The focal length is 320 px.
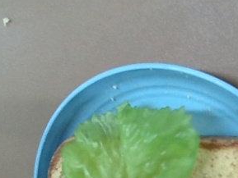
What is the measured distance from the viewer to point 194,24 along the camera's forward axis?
0.646 ft

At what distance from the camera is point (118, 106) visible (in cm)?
21.3

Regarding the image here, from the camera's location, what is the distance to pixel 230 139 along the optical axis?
170mm

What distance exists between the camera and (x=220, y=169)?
170mm

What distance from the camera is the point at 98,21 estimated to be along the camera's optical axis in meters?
0.235

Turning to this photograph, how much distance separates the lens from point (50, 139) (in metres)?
0.233

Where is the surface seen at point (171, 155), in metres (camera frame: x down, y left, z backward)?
(0.037, -0.030, -0.175)

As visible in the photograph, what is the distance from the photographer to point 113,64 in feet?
0.757

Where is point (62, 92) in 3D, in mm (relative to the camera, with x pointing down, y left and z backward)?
(3, 43, -258)

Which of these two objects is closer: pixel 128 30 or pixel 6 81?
pixel 128 30

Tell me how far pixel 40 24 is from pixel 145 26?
92 millimetres

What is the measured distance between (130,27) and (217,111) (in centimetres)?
8.6

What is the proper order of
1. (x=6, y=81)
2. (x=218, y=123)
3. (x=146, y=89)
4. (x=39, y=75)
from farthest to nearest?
(x=6, y=81), (x=39, y=75), (x=146, y=89), (x=218, y=123)

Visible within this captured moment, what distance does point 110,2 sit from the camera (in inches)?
9.01

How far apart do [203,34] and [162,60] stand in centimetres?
3.2

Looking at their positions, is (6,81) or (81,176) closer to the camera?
(81,176)

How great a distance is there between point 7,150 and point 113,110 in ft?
0.430

